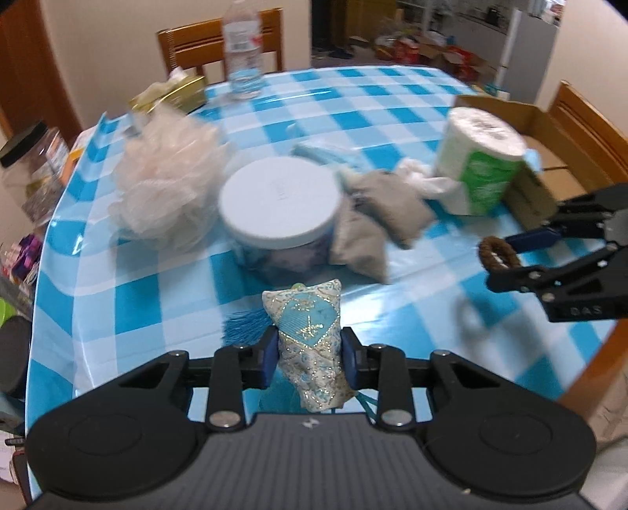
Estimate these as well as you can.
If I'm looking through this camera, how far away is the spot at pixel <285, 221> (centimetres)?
Its depth is about 20.9 centimetres.
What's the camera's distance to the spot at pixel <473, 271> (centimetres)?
Looks like 26.8 centimetres.
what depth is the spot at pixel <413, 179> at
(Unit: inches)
The spot at pixel <413, 179> sits about 12.0 inches away.
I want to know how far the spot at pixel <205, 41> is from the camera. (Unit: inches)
The depth is 25.7 inches.
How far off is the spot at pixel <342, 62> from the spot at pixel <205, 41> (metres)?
I get 2.498 metres.
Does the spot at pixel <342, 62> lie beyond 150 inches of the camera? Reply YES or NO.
NO
